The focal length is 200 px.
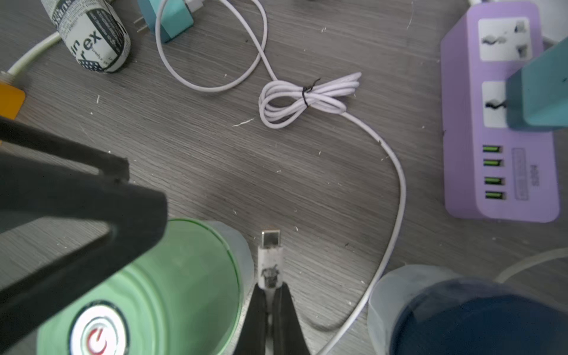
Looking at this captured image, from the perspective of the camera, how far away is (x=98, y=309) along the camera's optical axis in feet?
0.27

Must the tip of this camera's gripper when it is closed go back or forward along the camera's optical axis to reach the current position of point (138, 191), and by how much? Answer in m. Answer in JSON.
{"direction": "back", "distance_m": 0.036}

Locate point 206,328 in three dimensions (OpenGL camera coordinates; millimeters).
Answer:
(-30, -63, -90)

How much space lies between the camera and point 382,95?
189 millimetres

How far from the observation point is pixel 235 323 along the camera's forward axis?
113 millimetres

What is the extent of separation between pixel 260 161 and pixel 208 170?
5.6cm

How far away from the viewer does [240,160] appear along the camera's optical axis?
0.20 metres

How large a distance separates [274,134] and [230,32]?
4.95 inches

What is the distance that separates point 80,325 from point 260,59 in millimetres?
233

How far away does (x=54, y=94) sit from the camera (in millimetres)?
256

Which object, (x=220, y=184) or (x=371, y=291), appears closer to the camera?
(x=371, y=291)

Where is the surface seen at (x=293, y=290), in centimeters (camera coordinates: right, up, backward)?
(1.7, -9.2, -17.7)

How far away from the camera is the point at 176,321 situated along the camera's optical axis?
0.08m

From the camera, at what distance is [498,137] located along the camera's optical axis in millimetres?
141

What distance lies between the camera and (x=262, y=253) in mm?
79

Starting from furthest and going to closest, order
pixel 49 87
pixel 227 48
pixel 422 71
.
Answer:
pixel 49 87 → pixel 227 48 → pixel 422 71

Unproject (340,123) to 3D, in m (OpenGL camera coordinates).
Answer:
(0.064, 0.050, -0.192)

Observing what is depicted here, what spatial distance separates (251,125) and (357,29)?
5.60 inches

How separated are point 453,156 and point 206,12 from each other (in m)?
0.29

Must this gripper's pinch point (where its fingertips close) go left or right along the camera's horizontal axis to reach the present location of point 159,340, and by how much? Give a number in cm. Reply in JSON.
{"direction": "left", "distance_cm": 4.5}

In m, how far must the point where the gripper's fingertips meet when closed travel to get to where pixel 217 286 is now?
0.03

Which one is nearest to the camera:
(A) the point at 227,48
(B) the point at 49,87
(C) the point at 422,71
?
(C) the point at 422,71

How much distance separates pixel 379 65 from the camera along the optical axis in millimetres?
194

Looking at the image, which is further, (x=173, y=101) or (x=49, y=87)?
(x=49, y=87)

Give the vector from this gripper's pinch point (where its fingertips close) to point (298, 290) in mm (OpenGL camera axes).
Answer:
(21, -41, -81)

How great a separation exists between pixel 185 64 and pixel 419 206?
10.83 inches

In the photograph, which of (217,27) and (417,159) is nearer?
(417,159)
